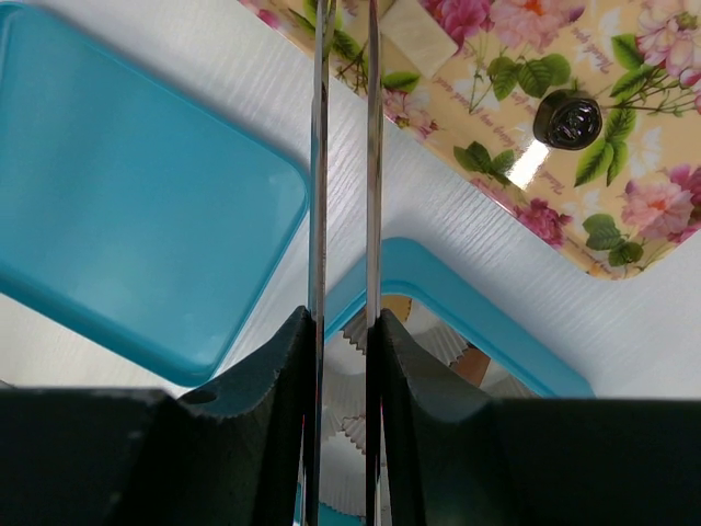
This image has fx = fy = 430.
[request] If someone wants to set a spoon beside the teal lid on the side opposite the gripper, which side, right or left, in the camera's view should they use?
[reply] Left.
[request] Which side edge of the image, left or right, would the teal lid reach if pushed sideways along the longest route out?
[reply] Right.
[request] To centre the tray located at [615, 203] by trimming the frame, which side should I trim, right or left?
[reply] Left.
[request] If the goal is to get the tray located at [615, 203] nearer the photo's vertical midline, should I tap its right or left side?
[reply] Right.
